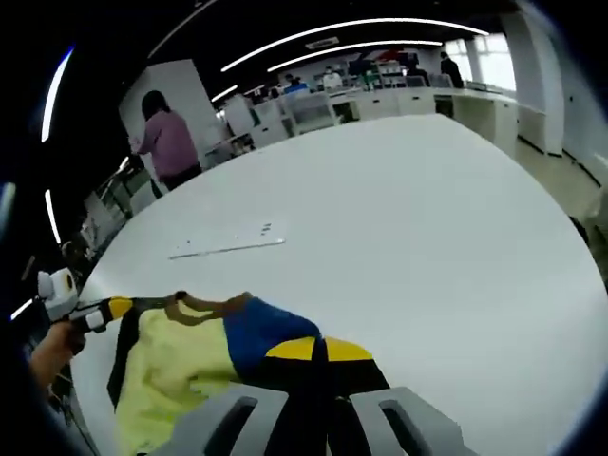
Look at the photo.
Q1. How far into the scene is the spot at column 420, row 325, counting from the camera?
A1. 0.129 metres

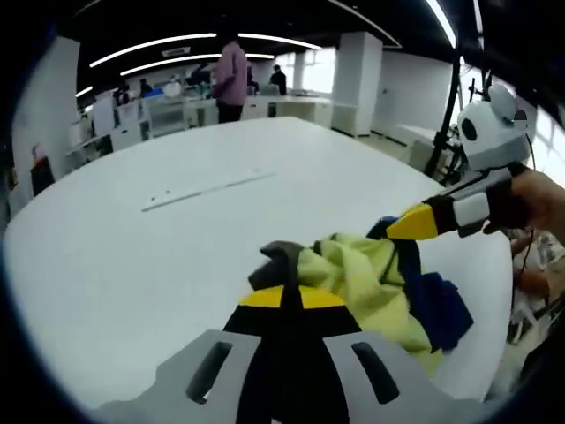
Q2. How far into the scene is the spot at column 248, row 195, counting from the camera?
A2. 0.327 metres

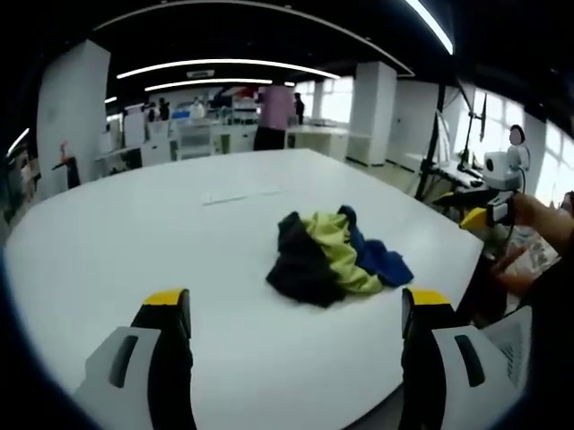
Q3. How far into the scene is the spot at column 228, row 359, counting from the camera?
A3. 0.172 metres

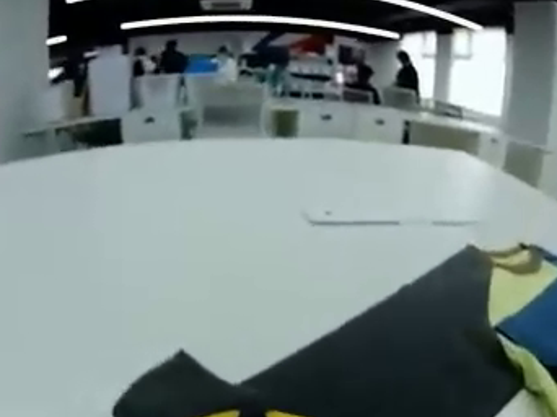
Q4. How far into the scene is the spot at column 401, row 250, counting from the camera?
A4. 0.378 metres

